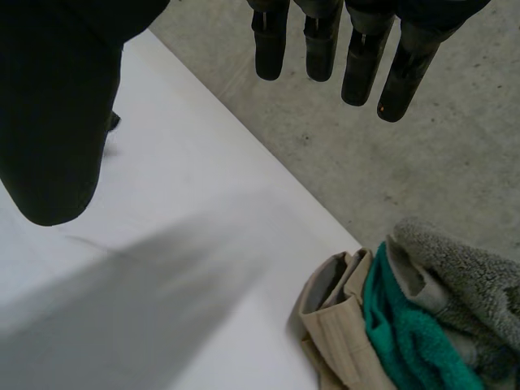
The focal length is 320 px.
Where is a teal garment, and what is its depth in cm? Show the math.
Position in the image: (418, 357)
Opposite edges: (377, 354), (431, 317)
Size in pixels = sqrt((431 - 377)**2 + (354 - 317)**2) = 65 px
Physical size ~ 4.9 cm
Depth = focal length * physical size / size in pixels = 320 * 4.9 / 65 = 24.1 cm
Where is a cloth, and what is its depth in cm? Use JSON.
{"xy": [338, 348], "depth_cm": 24.9}
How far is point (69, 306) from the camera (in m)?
0.181
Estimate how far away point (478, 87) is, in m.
0.545
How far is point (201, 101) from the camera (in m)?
0.622
